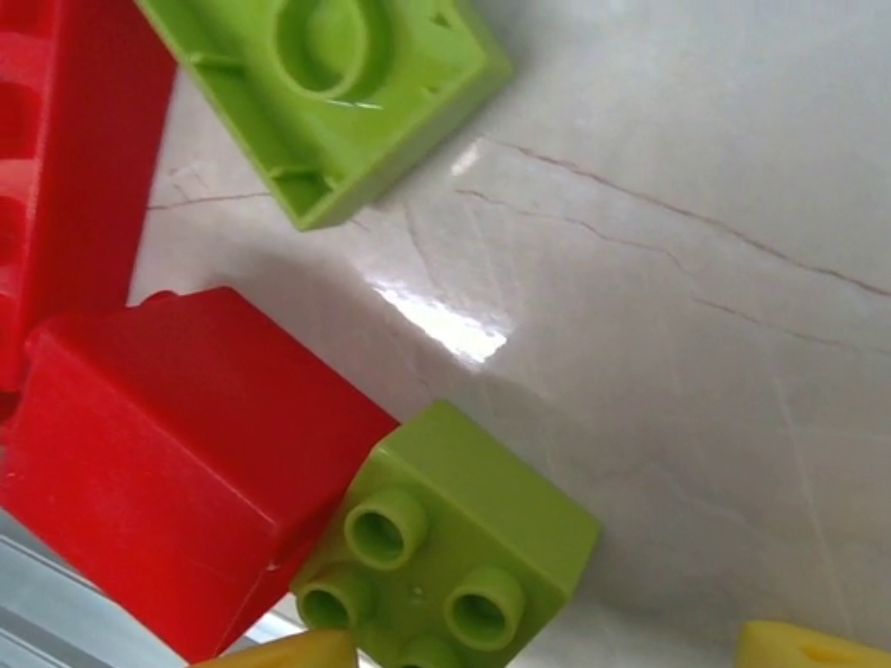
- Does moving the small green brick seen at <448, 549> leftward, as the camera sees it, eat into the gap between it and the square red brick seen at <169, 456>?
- Yes
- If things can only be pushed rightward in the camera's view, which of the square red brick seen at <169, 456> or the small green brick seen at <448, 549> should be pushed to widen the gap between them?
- The small green brick
